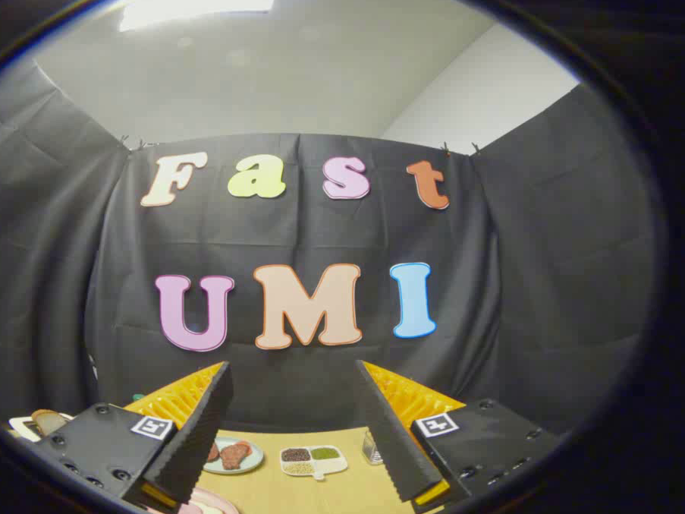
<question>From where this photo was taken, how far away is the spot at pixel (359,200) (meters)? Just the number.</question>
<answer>0.940</answer>
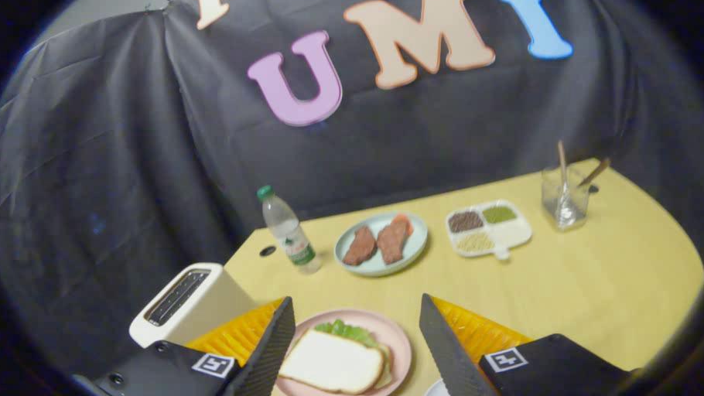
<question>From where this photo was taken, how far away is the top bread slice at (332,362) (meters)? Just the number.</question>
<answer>0.266</answer>
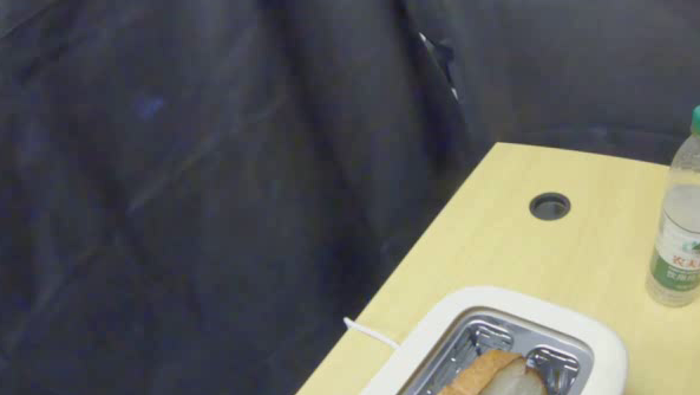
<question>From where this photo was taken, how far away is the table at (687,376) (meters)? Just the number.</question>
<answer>0.206</answer>
